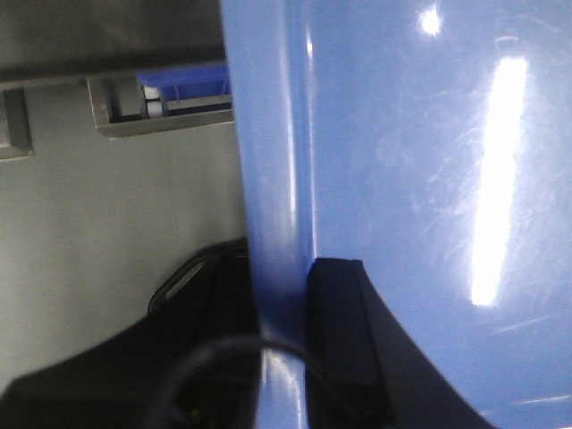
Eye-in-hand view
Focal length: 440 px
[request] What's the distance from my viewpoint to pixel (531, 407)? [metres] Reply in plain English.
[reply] The estimated depth of pixel (531, 407) from the camera is 0.193 m.
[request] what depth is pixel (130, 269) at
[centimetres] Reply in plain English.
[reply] In this image, the depth of pixel (130, 269) is roughly 101.6 cm.
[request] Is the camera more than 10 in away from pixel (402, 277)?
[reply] no
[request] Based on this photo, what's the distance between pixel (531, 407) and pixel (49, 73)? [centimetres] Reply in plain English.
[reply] Measured in 3D, the distance from pixel (531, 407) to pixel (49, 73) is 28.8 cm.
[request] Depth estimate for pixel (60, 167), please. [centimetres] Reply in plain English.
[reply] Measured from the camera, pixel (60, 167) is 96.2 cm away.
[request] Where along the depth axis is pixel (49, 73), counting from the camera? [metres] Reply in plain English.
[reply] The depth of pixel (49, 73) is 0.244 m.
